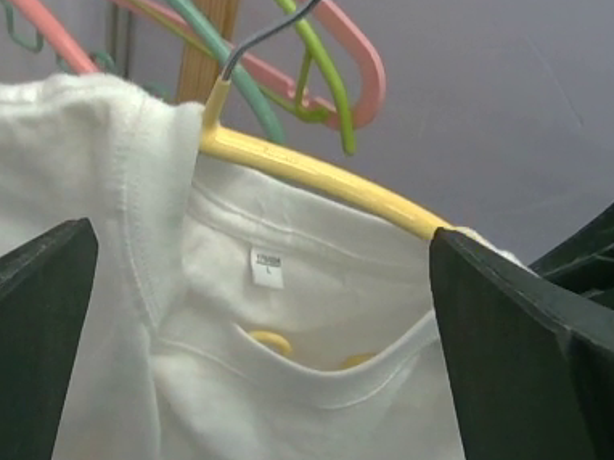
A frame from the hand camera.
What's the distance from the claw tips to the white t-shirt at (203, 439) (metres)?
0.136 m

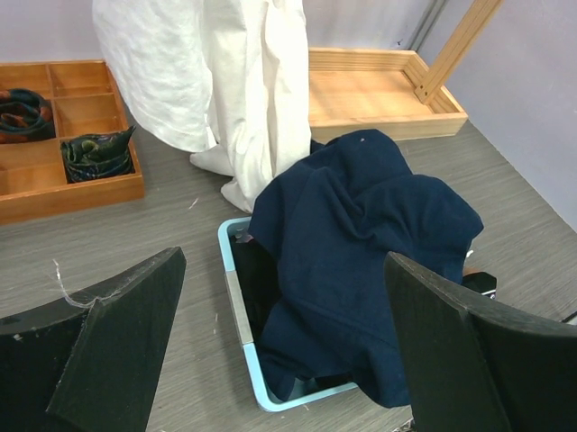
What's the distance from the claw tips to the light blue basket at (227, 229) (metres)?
0.269 m

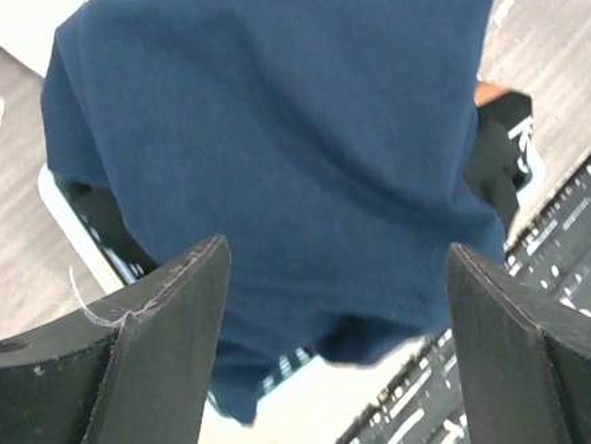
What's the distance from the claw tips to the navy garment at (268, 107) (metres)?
0.125 m

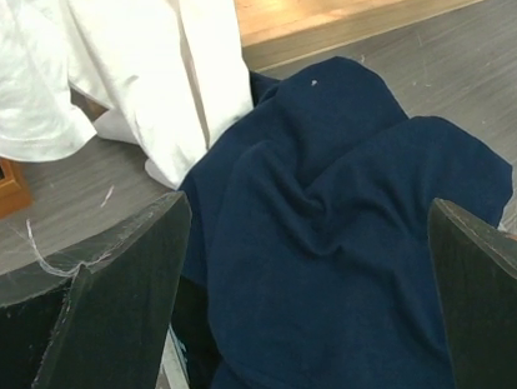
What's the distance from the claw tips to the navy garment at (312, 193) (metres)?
0.160 m

